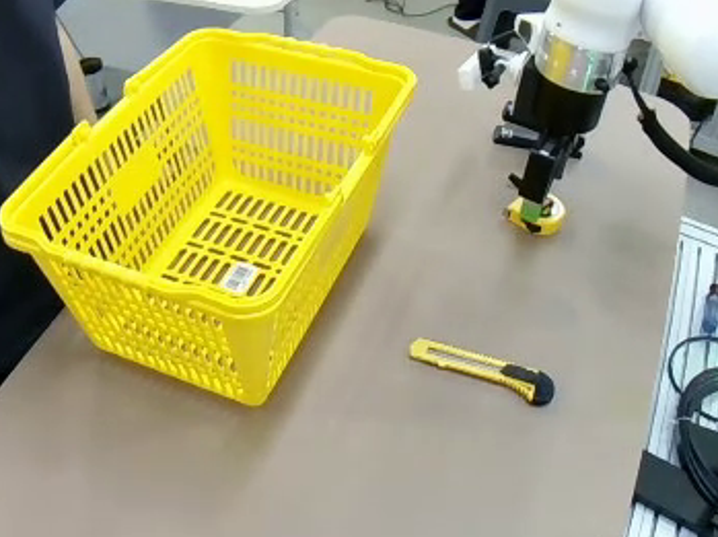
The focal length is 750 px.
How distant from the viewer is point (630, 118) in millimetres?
1039

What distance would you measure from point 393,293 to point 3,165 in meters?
0.45

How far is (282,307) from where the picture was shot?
0.57 m

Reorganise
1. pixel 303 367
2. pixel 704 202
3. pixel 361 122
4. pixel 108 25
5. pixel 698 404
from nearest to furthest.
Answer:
pixel 303 367 → pixel 361 122 → pixel 698 404 → pixel 704 202 → pixel 108 25

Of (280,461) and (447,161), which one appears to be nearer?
(280,461)

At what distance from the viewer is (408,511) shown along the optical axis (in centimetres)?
60.5

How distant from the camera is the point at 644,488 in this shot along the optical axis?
2.525 feet

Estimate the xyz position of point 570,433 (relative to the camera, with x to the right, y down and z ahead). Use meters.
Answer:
(0.200, 0.151, 0.666)

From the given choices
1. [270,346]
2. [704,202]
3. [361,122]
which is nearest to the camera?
[270,346]

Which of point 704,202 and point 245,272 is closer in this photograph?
point 245,272

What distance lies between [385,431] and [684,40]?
43.8 centimetres

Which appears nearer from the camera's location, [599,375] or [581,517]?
[581,517]

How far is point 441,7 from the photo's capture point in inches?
127.59

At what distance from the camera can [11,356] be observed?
0.85 metres

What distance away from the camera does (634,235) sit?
0.86m

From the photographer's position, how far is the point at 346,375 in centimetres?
70.0

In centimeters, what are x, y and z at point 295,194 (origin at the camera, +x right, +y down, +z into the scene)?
(-7.3, -8.6, 84.9)

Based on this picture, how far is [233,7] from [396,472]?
0.93m

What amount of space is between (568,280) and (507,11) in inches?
79.11

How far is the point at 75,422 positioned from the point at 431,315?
36.7cm

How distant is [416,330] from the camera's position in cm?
74.1

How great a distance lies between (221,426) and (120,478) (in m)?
0.10

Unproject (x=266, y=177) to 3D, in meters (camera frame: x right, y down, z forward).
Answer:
(-0.107, -0.106, 0.856)
